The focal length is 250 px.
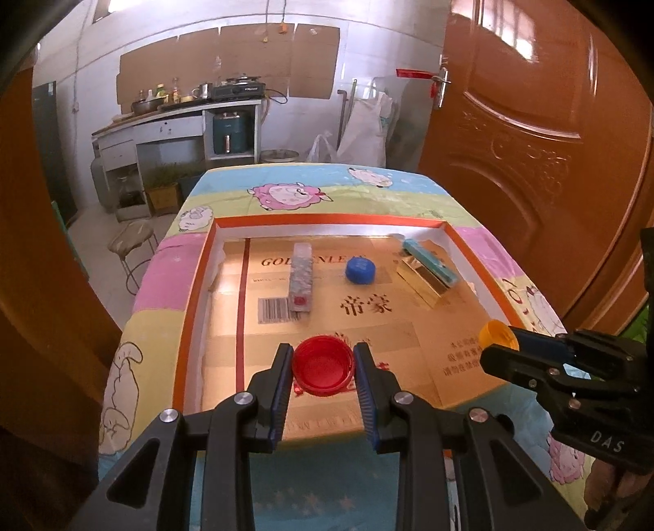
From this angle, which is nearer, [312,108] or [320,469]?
[320,469]

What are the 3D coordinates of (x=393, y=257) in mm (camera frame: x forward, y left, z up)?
(285, -81, 32)

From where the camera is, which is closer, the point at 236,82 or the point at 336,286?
the point at 336,286

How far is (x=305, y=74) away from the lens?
1.37 metres

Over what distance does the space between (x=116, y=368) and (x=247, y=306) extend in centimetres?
13.3

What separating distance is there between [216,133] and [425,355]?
5.495 ft

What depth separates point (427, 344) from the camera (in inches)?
8.03

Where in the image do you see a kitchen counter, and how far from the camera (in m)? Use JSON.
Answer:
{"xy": [180, 123], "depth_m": 1.065}

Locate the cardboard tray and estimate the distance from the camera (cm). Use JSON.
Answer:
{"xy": [192, 294], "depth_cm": 18.2}

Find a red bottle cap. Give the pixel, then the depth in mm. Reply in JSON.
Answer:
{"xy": [323, 371], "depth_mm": 117}

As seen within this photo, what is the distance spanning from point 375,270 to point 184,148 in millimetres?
1844

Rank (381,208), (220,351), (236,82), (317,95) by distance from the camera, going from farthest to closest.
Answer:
(317,95) > (236,82) > (381,208) > (220,351)

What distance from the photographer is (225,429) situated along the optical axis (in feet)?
0.20

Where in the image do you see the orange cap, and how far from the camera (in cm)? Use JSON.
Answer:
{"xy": [495, 333], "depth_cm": 13.1}

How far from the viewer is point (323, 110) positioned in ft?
5.19

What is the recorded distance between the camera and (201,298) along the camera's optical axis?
20.0cm

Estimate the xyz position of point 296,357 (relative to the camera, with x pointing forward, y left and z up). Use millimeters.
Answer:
(117, 13, -34)

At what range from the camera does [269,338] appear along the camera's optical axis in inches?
7.65

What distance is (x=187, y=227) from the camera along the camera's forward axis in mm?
298

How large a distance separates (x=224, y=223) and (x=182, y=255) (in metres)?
0.06

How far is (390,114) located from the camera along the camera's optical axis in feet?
3.80
